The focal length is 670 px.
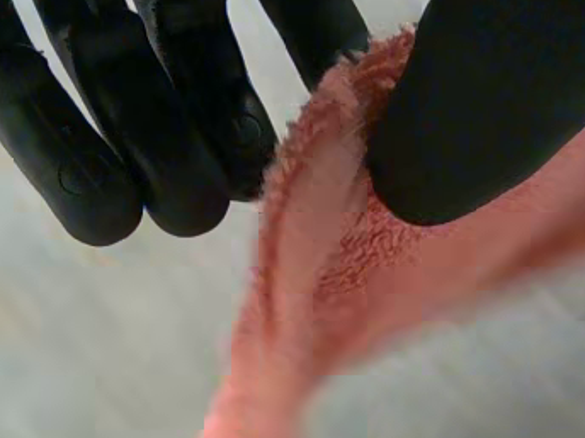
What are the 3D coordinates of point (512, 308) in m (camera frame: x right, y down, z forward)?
(0.193, 0.079, 0.594)

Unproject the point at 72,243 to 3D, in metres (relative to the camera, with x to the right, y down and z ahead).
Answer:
(-0.189, 0.021, 0.562)

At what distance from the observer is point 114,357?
54.9 centimetres

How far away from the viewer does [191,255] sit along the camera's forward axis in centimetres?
57.4

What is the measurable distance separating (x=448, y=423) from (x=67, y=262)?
353 millimetres

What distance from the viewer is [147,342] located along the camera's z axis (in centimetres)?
55.5

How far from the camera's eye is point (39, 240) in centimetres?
56.0

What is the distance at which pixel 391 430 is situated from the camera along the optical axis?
56.1 cm

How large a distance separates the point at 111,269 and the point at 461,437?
0.331 m

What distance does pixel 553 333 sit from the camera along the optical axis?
59.4 cm

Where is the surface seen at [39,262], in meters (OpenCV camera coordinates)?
(-0.215, 0.037, 0.557)

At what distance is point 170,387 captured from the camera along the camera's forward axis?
0.549 metres

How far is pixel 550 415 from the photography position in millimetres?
579

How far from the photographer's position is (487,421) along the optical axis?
57.2cm
